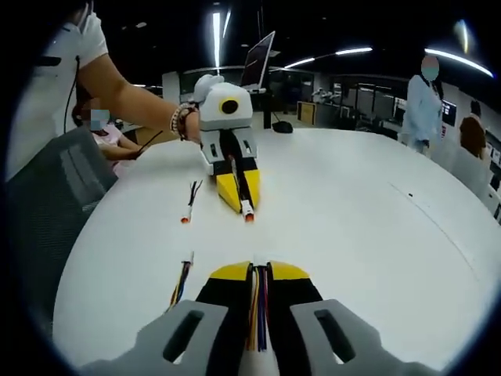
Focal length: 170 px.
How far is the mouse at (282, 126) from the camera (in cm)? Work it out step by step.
Physical size ≈ 7.0 cm
Edge pixels: (272, 126), (292, 126)
Apparent size = 292 − 272 = 20 px
Distance from the camera = focal length × physical size ÷ apparent size = 170 × 7.0 ÷ 20 = 59.5 cm
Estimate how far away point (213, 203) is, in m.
0.217
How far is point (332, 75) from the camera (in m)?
4.280
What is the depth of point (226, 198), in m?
0.199
